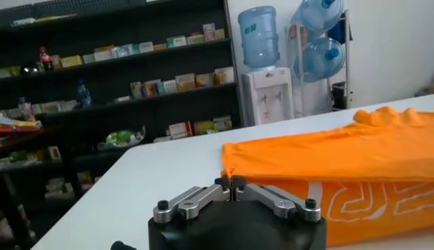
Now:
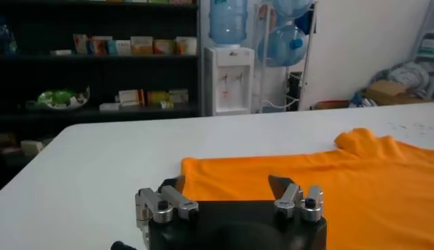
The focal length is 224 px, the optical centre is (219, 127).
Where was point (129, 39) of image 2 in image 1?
[174, 78]
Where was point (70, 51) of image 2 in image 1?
[128, 97]
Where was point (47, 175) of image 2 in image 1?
[116, 183]
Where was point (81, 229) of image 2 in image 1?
[143, 215]
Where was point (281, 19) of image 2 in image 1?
[312, 34]
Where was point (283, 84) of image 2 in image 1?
[327, 97]
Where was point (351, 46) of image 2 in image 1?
[398, 46]
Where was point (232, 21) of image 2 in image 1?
[263, 45]
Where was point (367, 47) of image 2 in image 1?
[420, 43]
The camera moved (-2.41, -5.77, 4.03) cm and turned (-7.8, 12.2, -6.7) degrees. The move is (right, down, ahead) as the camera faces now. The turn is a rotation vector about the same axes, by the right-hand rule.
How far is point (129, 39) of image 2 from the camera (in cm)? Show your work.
In image 1: (174, 78)
Lens distortion: small
Without the rotation = (174, 78) rotated by (7.8, -12.2, 6.7) degrees = (127, 32)
Parallax in y = 32 − 39 = -7 px, too small to triangulate
Estimated depth ≈ 161.7 cm
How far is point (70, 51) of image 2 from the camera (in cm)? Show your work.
In image 1: (128, 97)
Lens distortion: small
Without the rotation = (128, 97) rotated by (7.8, -12.2, 6.7) degrees = (69, 44)
Parallax in y = 44 − 51 = -7 px, too small to triangulate
Estimated depth ≈ 153.3 cm
